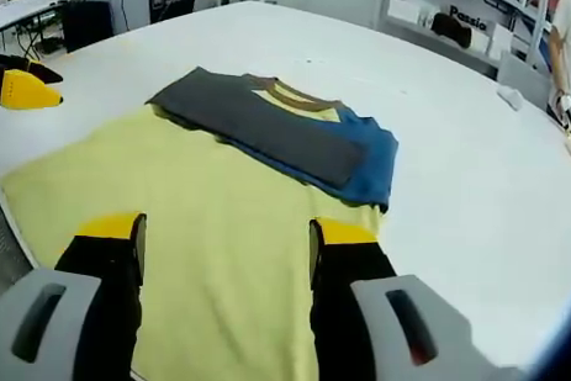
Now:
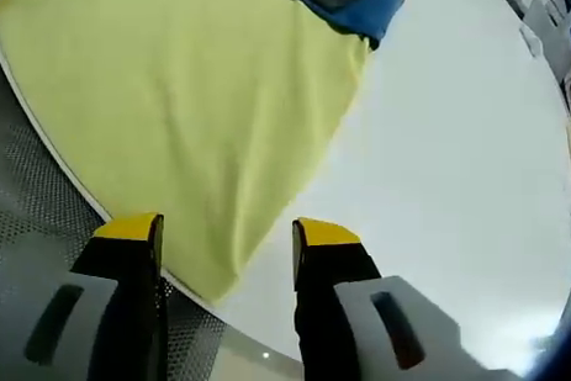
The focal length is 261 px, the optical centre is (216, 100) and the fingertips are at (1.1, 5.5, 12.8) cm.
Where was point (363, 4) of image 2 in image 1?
[366, 167]
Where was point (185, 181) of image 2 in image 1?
[248, 372]
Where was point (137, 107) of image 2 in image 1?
[188, 315]
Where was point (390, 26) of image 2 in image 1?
[393, 180]
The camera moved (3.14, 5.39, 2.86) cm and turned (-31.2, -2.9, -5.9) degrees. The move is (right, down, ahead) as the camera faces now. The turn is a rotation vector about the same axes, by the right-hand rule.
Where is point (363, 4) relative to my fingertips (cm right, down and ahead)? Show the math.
Same point in image 1: (366, 167)
Lens distortion: too large to triangulate
Depth by eye ≈ 22.6 cm
Right of the camera ≈ 15.2 cm
Down from the camera ≈ -9.9 cm
From the fingertips = (right, down, depth) - fingertips = (15.2, -9.9, 22.6) - (1.1, 5.5, 12.8) = (14.1, -15.4, 9.8) cm
Between the fingers? no
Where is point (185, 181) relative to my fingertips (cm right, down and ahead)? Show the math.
Same point in image 1: (248, 372)
Lens distortion: significant, but it mostly cancels in the depth
Corrected for the turn = (248, 372) rotated by (31.2, 2.9, 5.9) degrees = (236, 172)
Disparity in x = 236 - 185 = 51 px
Pixels from centre = 236 - 216 = 20 px
Depth = (focal length × move right - pixels from centre × move ahead) / disparity = (261 × 3.14 - 20 × 2.86) / 51 = (819.54 - 57.2) / 51 = 762.34 / 51 = 14.9 cm
Right of the camera ≈ -1.8 cm
Down from the camera ≈ 4.9 cm
From the fingertips = (right, down, depth) - fingertips = (-1.8, 4.9, 14.9) - (1.1, 5.5, 12.8) = (-2.9, -0.6, 2.1) cm
Between the fingers? no
